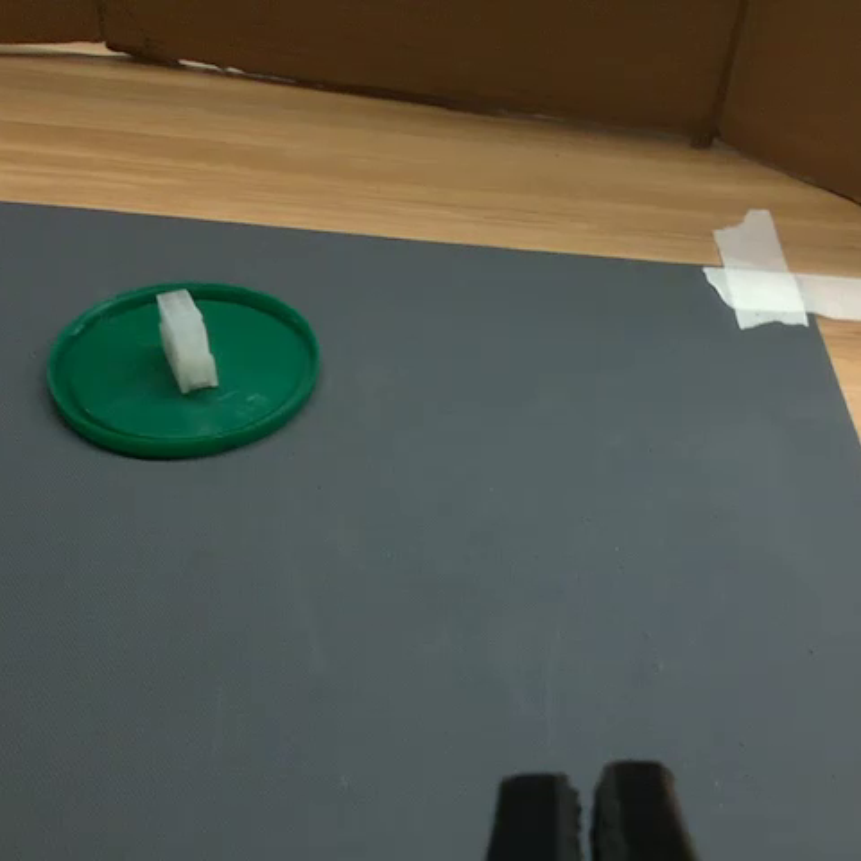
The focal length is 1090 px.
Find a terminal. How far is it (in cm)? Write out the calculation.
Location: (183, 341)
Opposite edges: (172, 290), (198, 389)
Size in pixels = √((198 − 172)² + (389 − 290)²) = 102 px
Physical size ≈ 3.5 cm
Distance from the camera = focal length × physical size ÷ size in pixels = 1090 × 3.5 ÷ 102 = 37.4 cm
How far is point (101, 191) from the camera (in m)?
0.465
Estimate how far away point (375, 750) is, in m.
0.280
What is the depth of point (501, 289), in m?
0.444
